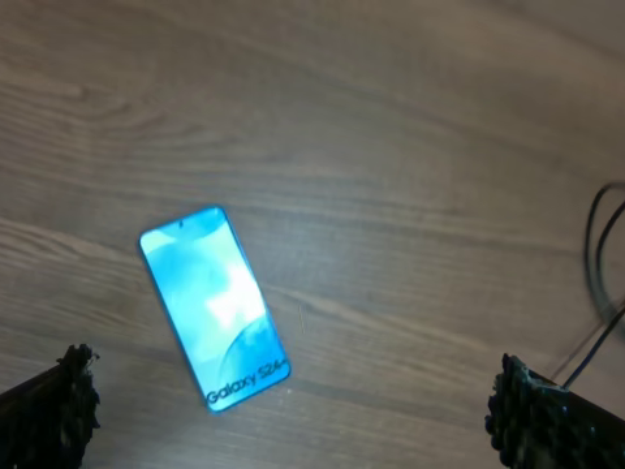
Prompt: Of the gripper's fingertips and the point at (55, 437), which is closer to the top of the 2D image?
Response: The gripper's fingertips are nearer the top of the 2D image than the point at (55, 437).

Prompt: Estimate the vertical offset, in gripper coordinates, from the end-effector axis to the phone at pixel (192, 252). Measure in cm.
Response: Shift 9.4 centimetres down.

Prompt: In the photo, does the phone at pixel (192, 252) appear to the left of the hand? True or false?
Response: True

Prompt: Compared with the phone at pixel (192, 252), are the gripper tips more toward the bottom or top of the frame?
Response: The gripper tips are nearer the bottom of the frame than the phone at pixel (192, 252).

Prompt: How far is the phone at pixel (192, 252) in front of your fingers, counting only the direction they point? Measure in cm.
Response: 23.6 centimetres from the fingertips.

